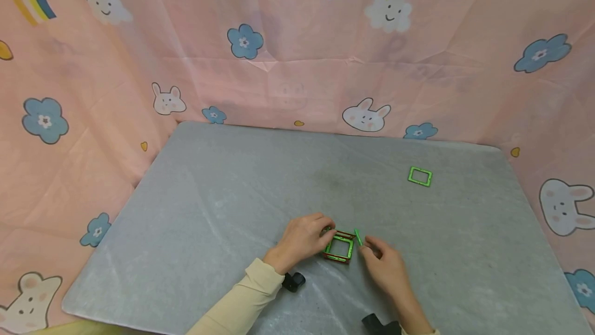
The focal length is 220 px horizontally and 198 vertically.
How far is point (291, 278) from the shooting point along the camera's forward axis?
418mm

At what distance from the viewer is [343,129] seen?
0.679m

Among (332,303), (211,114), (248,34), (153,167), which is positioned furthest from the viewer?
(211,114)

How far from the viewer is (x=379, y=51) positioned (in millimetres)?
500

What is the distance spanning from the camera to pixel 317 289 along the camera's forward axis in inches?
17.88

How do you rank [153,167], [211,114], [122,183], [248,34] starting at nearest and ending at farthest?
[248,34]
[122,183]
[153,167]
[211,114]

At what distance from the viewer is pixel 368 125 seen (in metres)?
0.656

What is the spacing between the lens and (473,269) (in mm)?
461

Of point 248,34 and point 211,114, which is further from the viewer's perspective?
point 211,114

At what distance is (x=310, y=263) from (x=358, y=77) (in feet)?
1.610

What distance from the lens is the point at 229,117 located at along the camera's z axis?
717 millimetres

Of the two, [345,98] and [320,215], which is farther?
[345,98]

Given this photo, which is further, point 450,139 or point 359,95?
point 450,139

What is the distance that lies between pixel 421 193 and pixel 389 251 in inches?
9.58

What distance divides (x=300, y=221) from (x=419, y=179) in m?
0.364

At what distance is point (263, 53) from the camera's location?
54.4 centimetres

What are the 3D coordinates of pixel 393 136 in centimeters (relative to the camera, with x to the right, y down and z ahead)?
(31.5, -10.3, 67.6)

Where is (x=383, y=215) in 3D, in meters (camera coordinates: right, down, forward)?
(0.230, 0.129, 0.545)

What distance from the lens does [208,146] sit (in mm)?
693

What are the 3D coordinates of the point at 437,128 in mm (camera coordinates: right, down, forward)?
(416, -122, 632)

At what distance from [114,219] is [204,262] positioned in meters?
0.272

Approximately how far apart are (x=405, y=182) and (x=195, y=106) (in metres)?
0.667

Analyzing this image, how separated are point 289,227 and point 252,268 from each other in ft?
0.345
